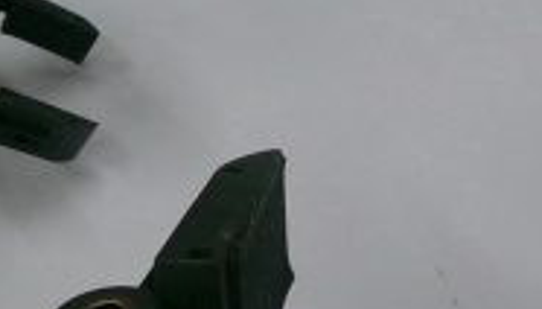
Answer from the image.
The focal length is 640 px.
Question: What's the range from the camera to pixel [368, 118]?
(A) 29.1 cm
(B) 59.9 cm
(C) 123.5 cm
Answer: A

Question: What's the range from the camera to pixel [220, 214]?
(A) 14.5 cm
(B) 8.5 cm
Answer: B

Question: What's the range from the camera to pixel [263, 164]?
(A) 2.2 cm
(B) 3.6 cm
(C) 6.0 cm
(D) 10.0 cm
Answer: D

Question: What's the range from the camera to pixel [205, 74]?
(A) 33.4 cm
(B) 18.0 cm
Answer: A

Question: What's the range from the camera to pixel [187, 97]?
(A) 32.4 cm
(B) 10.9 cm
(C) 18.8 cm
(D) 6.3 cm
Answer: A

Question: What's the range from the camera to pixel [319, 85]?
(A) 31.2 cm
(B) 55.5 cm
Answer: A

